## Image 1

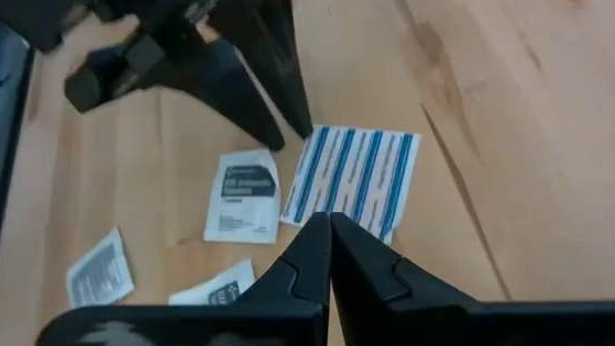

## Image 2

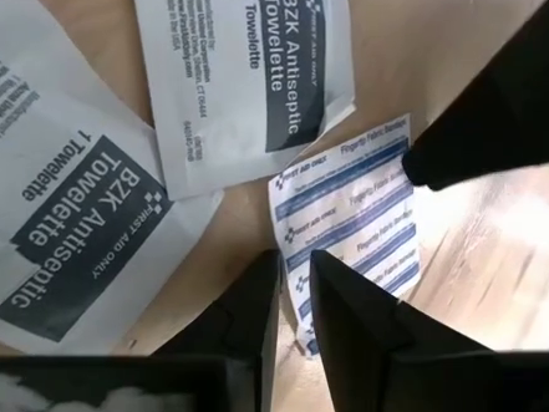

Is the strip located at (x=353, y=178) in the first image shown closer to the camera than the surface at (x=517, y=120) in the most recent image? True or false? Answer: False
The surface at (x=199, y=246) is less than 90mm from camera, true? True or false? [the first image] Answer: False
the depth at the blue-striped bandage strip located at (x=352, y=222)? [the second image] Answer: Roughly 127mm
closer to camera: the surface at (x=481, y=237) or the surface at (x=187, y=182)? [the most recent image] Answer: The surface at (x=187, y=182)
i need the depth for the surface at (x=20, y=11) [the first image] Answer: Roughly 115mm
